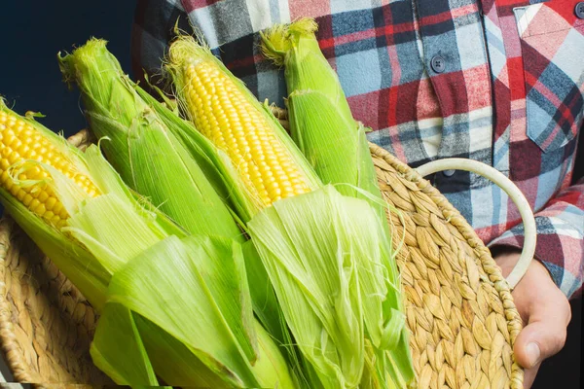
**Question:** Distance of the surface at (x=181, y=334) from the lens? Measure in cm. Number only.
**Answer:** 54.9

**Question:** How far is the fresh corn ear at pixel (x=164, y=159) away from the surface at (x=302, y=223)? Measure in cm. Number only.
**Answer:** 11.8

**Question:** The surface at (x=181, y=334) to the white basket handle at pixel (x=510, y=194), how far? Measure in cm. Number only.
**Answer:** 29.2

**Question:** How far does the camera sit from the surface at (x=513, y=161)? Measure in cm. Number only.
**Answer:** 82.6

